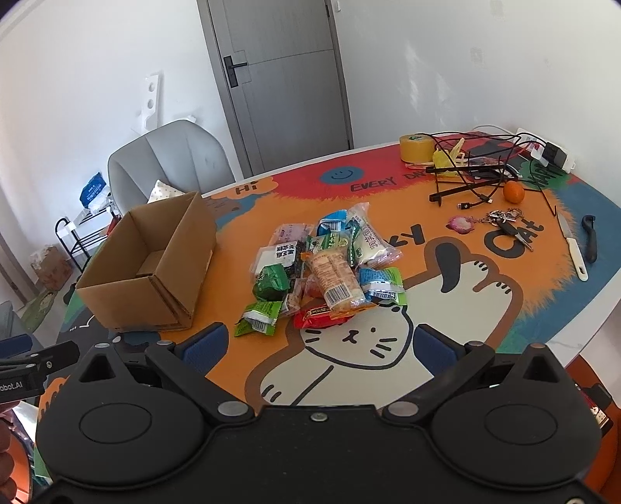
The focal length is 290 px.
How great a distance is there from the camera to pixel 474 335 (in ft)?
0.875

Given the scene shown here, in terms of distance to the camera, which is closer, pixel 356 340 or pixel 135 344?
pixel 356 340

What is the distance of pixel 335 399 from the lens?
246 mm

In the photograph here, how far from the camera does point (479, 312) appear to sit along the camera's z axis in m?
0.286

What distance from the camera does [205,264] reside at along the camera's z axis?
0.396 meters

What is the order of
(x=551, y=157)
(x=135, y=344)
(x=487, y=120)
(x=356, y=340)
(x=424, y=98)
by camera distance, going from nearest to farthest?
(x=356, y=340) → (x=135, y=344) → (x=551, y=157) → (x=487, y=120) → (x=424, y=98)

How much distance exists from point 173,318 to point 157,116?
178.1 cm

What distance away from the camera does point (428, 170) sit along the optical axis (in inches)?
20.97

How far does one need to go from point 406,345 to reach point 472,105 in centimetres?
89.5

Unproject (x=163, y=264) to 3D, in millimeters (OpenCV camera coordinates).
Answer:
(-175, 10, 292)

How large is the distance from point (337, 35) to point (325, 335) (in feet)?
6.606

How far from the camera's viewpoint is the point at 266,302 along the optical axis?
32.0 centimetres

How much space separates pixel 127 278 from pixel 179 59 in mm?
1746

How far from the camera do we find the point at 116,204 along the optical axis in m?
0.777

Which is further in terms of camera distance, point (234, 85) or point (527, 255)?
point (234, 85)

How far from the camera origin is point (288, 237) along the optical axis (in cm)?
41.9

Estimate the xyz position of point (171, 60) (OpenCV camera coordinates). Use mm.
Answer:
(-961, -1269, 1379)

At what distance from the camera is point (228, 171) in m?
1.029

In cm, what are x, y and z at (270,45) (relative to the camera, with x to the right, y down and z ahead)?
(-32.6, -138.7, 152.0)

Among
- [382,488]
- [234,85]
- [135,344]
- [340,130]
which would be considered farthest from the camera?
[340,130]

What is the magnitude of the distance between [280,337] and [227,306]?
0.309ft

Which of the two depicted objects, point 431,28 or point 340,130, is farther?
point 340,130

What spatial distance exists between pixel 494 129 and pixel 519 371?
920 millimetres
